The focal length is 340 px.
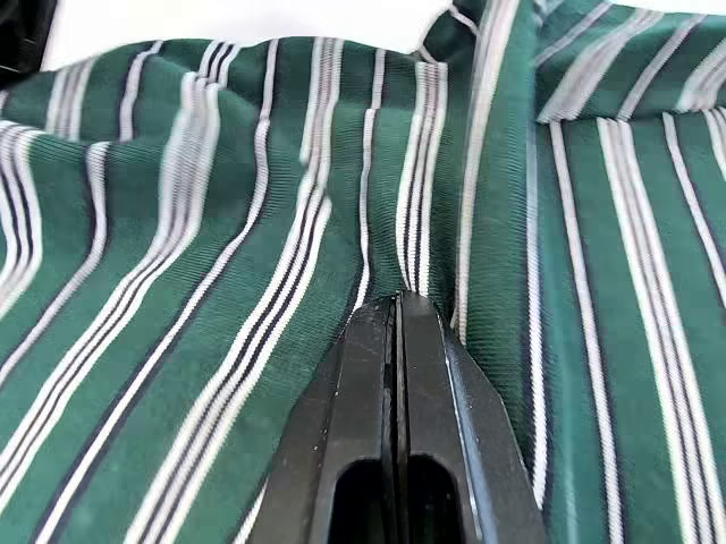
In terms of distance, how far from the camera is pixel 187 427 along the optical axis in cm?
8.3

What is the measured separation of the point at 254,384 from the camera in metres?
0.088

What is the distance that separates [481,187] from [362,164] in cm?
4.4

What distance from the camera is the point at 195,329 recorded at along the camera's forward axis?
0.096m

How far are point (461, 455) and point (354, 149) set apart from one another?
0.338 feet

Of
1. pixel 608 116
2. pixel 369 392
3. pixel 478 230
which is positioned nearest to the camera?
pixel 369 392

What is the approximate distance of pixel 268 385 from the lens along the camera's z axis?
8.8 centimetres

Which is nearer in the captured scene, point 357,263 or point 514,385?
point 514,385

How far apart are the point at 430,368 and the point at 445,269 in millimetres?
38

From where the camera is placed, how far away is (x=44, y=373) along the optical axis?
95 mm

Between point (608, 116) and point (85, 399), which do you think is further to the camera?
point (608, 116)

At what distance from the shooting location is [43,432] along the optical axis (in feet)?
0.282

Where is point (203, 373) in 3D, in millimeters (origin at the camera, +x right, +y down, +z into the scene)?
(-44, 21, 90)

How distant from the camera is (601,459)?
80 mm

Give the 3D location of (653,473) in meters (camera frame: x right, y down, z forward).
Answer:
(0.063, 0.041, 0.077)

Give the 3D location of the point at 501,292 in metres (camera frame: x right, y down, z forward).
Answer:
(0.030, 0.000, 0.079)

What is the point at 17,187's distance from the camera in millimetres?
109

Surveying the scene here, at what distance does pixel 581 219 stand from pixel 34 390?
0.167m

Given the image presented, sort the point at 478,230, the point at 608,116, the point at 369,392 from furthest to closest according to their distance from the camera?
the point at 608,116
the point at 478,230
the point at 369,392

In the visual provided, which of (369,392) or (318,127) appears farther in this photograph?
(318,127)

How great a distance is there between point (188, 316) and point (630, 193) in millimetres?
142

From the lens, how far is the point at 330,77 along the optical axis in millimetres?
135

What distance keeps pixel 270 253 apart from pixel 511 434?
0.084 m
